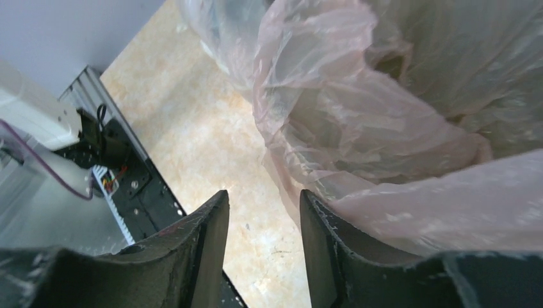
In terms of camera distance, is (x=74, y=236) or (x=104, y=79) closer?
(x=74, y=236)

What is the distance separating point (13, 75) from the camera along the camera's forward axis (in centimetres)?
35.2

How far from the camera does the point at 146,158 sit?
57.4 centimetres

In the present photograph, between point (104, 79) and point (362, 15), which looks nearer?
point (362, 15)

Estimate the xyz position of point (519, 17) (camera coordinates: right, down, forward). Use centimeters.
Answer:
(20.1, -11.3, 22.3)

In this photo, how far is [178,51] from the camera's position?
61.4 centimetres

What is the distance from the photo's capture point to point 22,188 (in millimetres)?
699

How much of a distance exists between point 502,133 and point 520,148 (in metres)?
0.02

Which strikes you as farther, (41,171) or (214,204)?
(41,171)

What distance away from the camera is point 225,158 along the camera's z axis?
1.662 feet

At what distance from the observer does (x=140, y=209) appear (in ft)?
1.77

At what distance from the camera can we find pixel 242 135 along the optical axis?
50.4cm

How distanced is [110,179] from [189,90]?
0.26 meters

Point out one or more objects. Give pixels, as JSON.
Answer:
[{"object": "pink bag", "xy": [371, 128]}]

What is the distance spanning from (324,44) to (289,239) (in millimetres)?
335

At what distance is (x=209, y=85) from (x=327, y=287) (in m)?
0.53

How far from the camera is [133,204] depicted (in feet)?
1.80

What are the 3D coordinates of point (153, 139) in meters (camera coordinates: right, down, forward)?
(-0.247, -0.034, 0.579)
